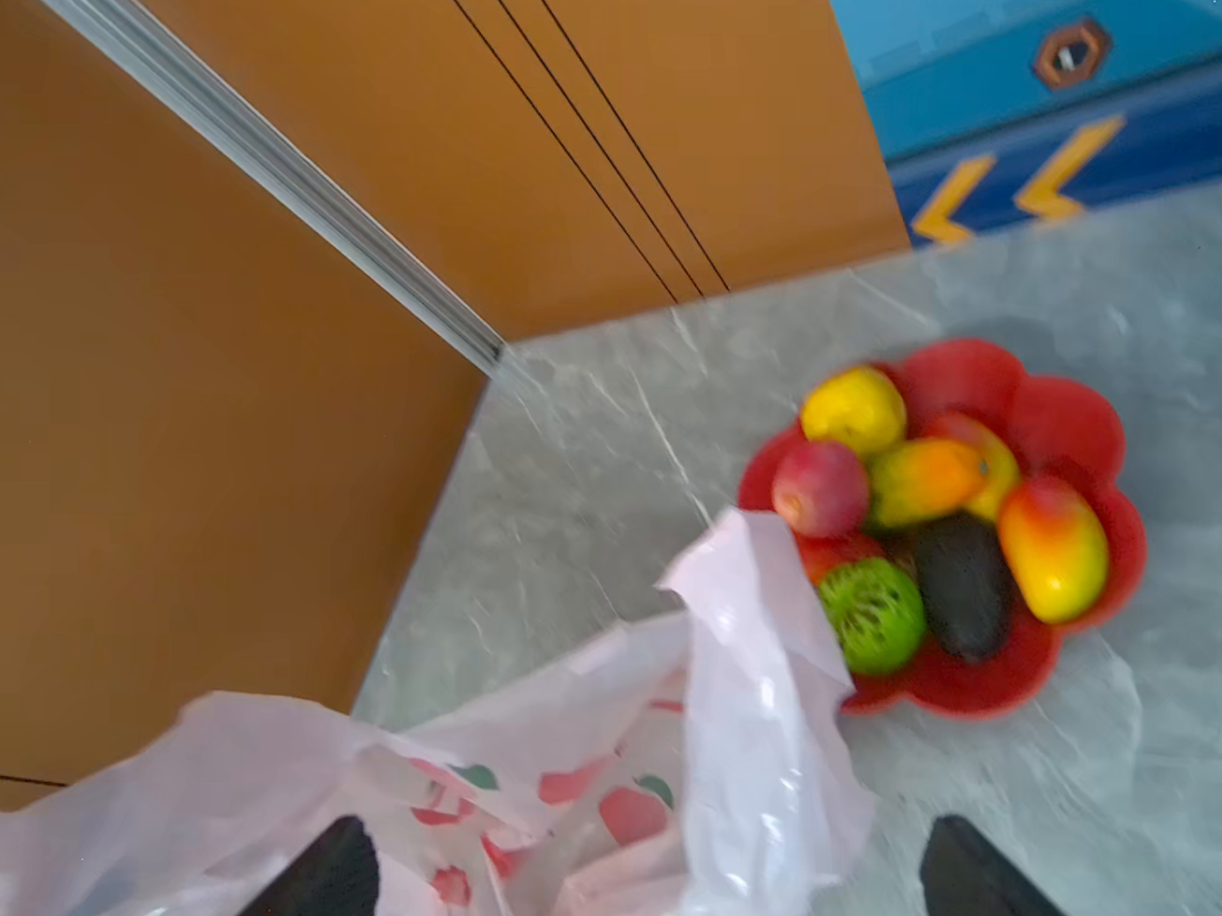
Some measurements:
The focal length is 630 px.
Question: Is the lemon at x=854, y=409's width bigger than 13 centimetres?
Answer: no

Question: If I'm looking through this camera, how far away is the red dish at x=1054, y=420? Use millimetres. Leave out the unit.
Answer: 400

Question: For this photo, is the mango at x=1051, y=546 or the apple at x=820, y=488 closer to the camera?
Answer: mango

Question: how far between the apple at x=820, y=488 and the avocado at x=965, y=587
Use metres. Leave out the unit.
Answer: 0.099

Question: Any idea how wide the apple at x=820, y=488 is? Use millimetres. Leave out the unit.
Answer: 61

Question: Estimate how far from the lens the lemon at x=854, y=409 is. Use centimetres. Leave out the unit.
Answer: 43.0

